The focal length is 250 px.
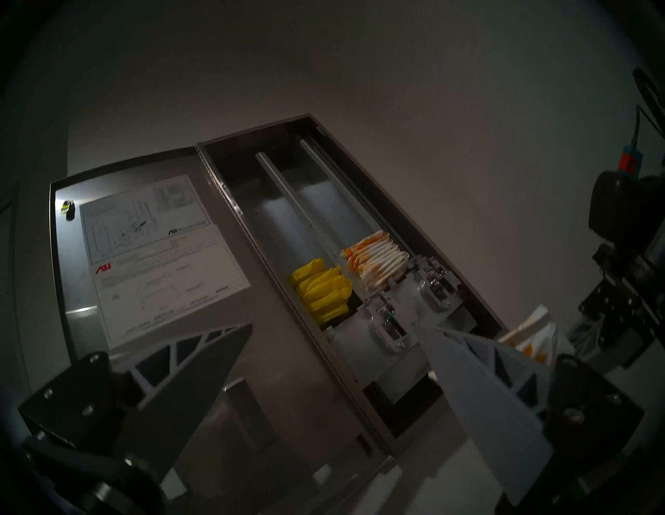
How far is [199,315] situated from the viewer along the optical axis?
0.341 meters

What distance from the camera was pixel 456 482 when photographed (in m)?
0.330

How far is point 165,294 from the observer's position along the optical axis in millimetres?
340

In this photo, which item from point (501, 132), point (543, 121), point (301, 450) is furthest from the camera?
point (501, 132)

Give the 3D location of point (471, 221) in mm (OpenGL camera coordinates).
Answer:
(348, 92, -608)

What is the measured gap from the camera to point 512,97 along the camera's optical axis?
0.476 metres

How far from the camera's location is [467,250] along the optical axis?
0.560 m

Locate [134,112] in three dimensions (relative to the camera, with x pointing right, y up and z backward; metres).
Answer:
(-0.554, 0.412, -0.595)

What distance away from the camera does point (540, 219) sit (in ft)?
1.833

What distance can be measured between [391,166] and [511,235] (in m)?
0.361

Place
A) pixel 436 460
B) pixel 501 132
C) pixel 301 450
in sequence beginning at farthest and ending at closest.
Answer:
pixel 501 132 > pixel 436 460 > pixel 301 450

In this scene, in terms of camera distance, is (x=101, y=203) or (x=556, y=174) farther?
(x=556, y=174)

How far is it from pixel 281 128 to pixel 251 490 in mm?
675

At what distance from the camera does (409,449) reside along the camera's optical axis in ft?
1.155

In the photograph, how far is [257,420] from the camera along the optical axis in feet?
0.964

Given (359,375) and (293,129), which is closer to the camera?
(359,375)

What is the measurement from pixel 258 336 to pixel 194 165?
37.5 cm

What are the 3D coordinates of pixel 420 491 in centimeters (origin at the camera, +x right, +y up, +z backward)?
(13.5, -35.5, -32.0)

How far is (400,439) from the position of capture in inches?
12.32

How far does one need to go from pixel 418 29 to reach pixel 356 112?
28.7 cm

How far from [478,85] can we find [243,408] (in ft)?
2.548

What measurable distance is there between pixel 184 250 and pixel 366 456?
0.413m
